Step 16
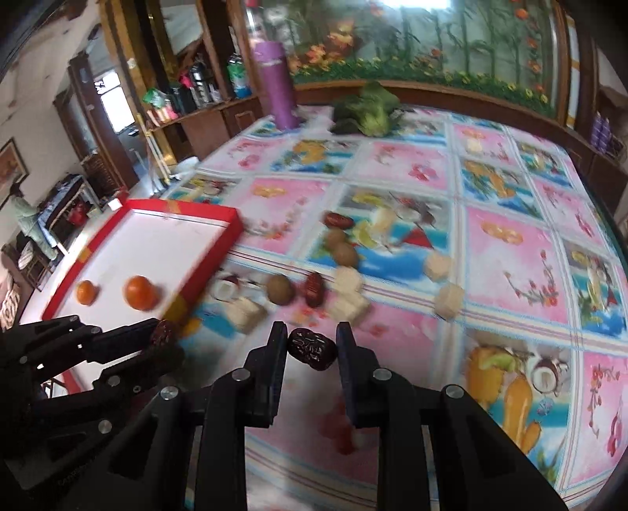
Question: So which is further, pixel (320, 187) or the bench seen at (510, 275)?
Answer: Pixel (320, 187).

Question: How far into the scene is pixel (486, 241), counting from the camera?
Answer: Roughly 0.196 meters.

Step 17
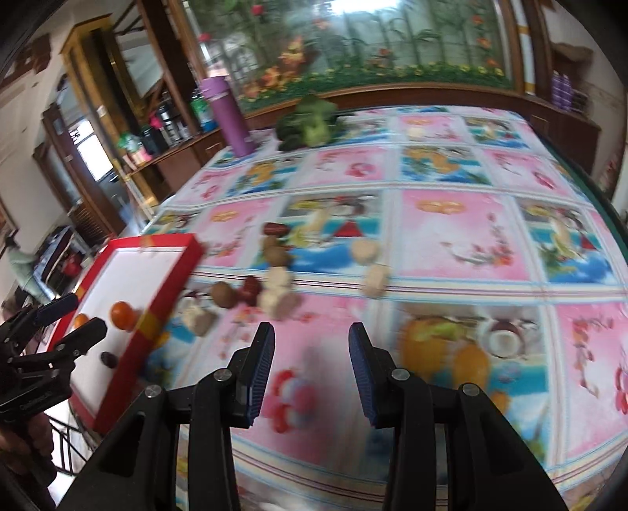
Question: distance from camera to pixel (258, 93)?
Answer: Roughly 1.136 meters.

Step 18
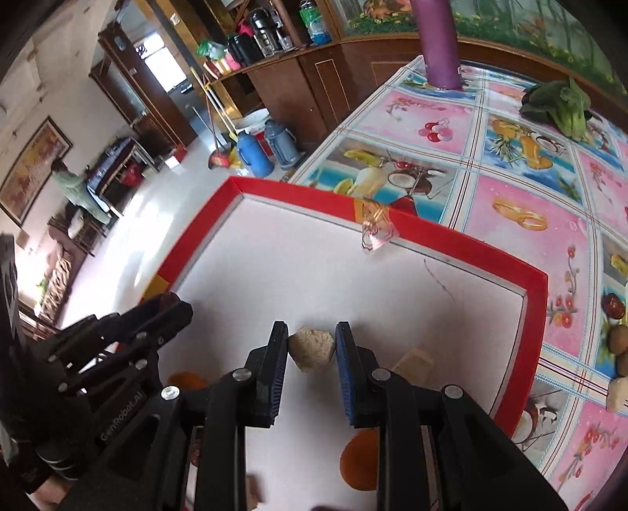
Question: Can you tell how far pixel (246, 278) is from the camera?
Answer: Roughly 0.179 meters.

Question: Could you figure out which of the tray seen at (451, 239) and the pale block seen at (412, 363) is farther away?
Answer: The tray.

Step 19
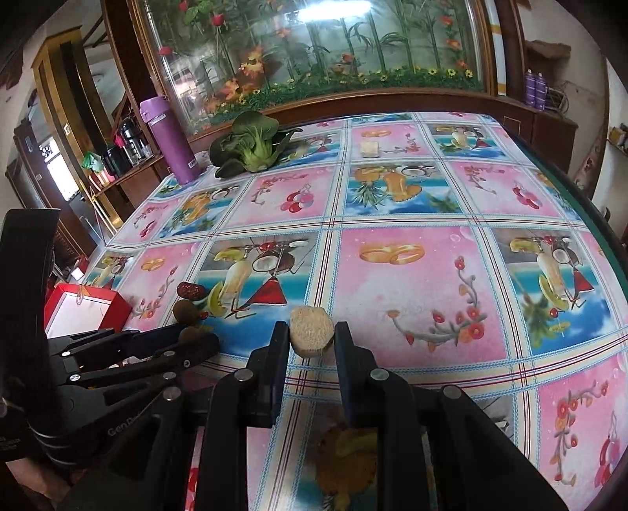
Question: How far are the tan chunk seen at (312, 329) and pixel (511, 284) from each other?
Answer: Roughly 0.158 meters.

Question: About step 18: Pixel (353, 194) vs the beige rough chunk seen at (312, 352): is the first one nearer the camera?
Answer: No.

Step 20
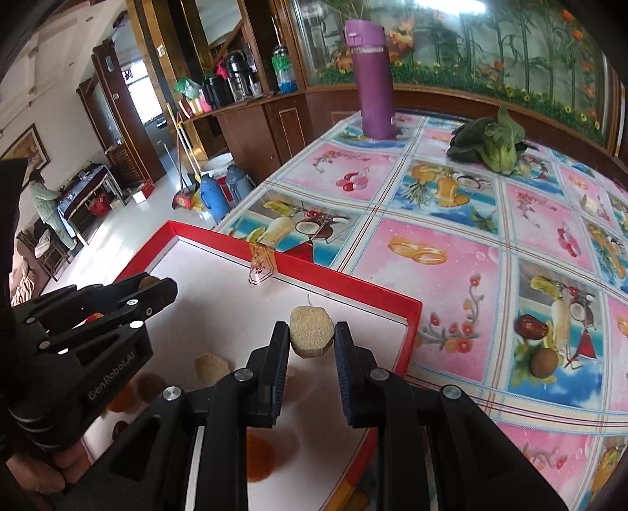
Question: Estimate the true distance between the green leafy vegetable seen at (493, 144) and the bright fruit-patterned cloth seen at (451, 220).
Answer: Roughly 0.161 meters.

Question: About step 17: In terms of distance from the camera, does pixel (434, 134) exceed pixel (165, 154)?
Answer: No.

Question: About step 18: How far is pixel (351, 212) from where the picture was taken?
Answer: Roughly 0.161 meters.

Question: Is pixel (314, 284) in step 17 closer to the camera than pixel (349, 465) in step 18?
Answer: No.

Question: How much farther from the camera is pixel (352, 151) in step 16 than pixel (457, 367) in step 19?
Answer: 0.236 meters.

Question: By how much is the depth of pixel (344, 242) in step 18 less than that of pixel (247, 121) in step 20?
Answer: 1.055 meters.

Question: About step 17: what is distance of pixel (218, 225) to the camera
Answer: Roughly 0.326 meters.

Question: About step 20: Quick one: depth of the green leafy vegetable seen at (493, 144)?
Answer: Roughly 0.229 meters.

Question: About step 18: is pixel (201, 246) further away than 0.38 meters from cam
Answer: No.

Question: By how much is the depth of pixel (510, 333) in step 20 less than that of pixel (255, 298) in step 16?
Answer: 0.073 meters.

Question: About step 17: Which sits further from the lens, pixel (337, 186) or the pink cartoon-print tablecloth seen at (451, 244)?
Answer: Pixel (337, 186).

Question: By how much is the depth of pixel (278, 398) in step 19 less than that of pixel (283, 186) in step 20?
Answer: 0.218 meters.

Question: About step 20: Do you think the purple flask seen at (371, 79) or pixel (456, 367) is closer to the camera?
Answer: Pixel (456, 367).

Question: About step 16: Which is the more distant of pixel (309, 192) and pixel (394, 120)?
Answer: Pixel (394, 120).

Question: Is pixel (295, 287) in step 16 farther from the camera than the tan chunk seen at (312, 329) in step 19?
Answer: Yes.

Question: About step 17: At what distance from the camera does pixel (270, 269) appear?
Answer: Roughly 0.212 meters.

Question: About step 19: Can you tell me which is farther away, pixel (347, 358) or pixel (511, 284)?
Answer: Pixel (511, 284).

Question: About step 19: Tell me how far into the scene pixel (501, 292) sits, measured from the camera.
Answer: Roughly 0.139 meters.

